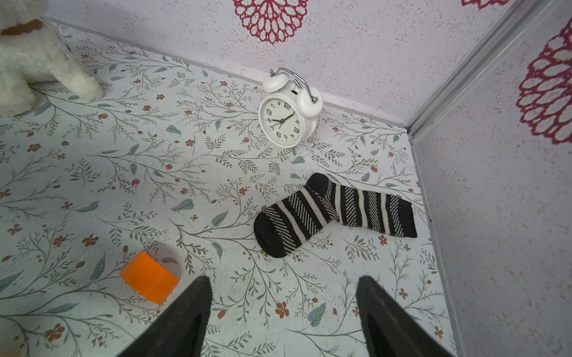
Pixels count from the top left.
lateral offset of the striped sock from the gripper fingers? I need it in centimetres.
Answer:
Right: 8.6 centimeters
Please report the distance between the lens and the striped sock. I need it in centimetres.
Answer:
About 34.8 centimeters
